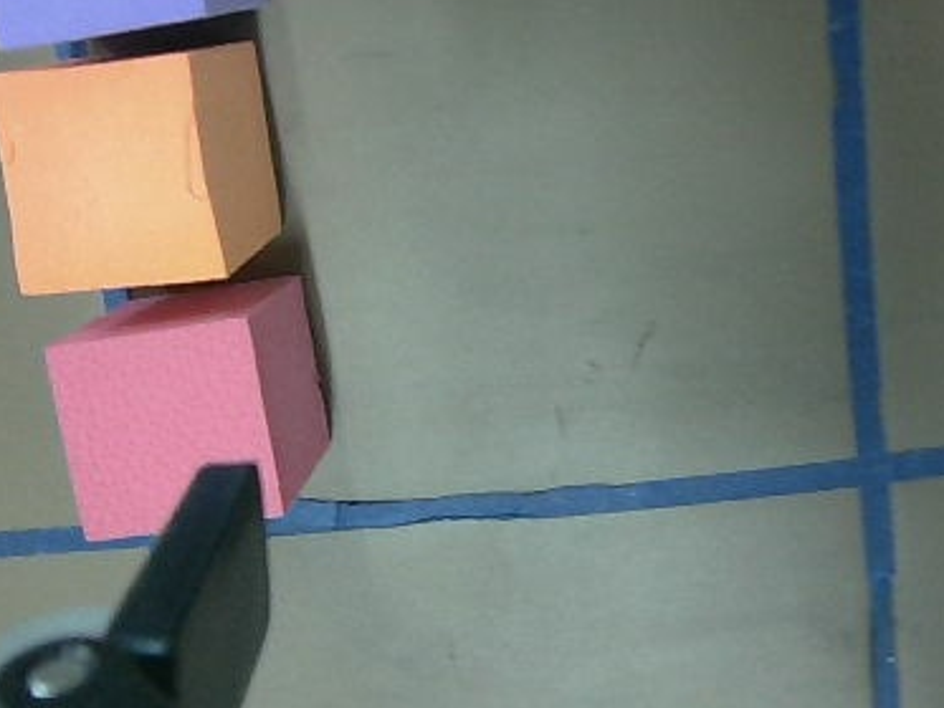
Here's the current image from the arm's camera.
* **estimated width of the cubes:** 7.7 cm
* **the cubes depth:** 32.0 cm
